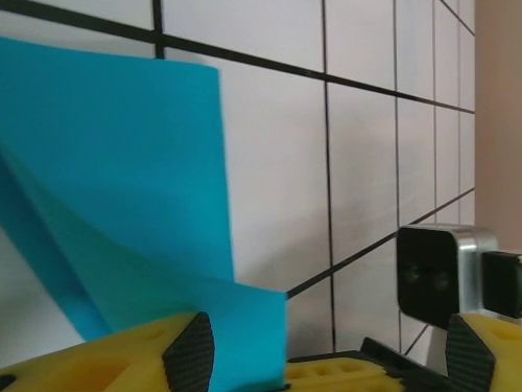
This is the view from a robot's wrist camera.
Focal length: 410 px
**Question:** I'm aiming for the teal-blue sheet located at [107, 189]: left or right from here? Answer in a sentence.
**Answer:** To bring the tool in line with the teal-blue sheet located at [107, 189], nudge it left.

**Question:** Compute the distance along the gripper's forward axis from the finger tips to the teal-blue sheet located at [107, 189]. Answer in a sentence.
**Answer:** The teal-blue sheet located at [107, 189] lies ahead of the gripper tips, along the gripper axis, by 1.1 inches.

